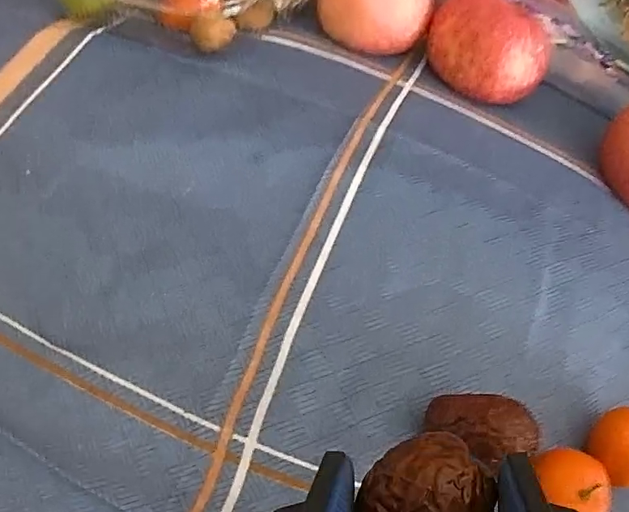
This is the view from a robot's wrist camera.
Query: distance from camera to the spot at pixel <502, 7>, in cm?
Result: 25.7 centimeters
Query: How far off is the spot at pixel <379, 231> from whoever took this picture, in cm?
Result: 22.2 centimeters
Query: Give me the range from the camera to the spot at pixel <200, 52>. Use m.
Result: 0.273 meters
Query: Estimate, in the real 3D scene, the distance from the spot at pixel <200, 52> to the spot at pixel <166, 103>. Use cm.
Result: 4.8 centimeters
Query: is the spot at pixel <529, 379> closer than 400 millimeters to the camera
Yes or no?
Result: yes
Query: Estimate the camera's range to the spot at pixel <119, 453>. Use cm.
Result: 15.9 centimeters
